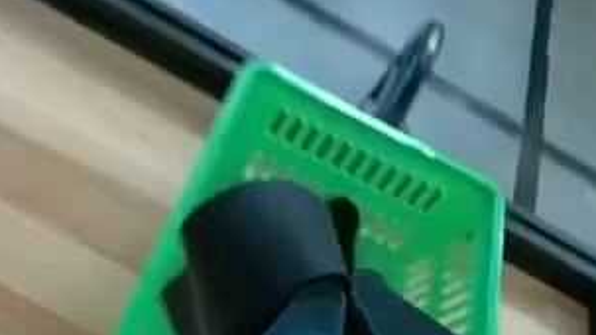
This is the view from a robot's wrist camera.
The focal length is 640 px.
How much farther from the viewer is the green basket seen at column 431, row 245 than pixel column 278, row 330?
A: 0.19 m
B: 0.12 m
C: 0.47 m
D: 0.30 m
A
Please tell me the depth of pixel column 366, row 66 as seen from the camera.
A: 1.84 m
B: 0.94 m
A
Measure how much further back pixel column 486, row 129 is relative to pixel column 8, row 121.
A: 0.38 m
B: 1.65 m
C: 0.80 m
D: 0.18 m
B
From the camera's viewpoint, is pixel column 579, row 113 closer in than pixel column 473, row 160?
A: No
B: Yes
A
How far off is pixel column 366, row 66 from pixel column 486, row 129?
A: 0.20 m
B: 0.41 m
B
